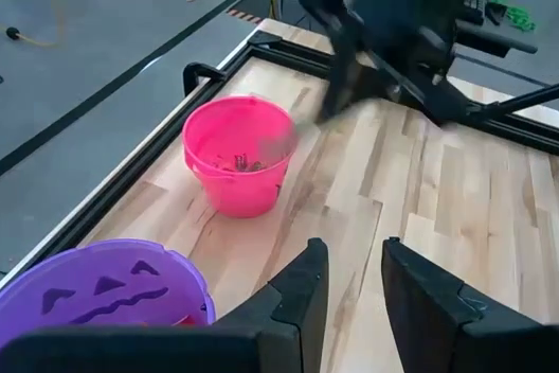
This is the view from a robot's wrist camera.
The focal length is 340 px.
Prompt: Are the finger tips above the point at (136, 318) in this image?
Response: yes

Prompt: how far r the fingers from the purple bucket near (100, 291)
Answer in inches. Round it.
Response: 13 inches

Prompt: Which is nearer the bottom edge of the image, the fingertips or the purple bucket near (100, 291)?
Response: the purple bucket near (100, 291)

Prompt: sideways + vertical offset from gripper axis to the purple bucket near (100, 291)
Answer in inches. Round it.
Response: 9 inches left / 6 inches down

